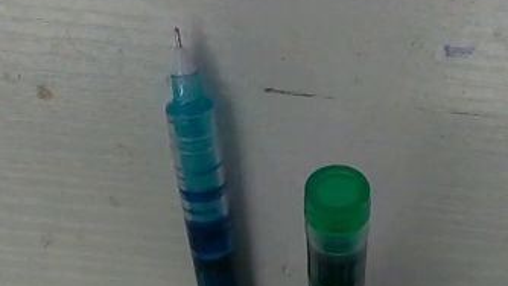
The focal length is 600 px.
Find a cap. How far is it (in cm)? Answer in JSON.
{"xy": [336, 189], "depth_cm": 9.2}
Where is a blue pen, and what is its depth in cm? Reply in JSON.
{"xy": [195, 143], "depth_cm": 11.3}
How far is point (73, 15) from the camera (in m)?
0.11
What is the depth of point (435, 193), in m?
0.13
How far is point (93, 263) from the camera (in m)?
0.14
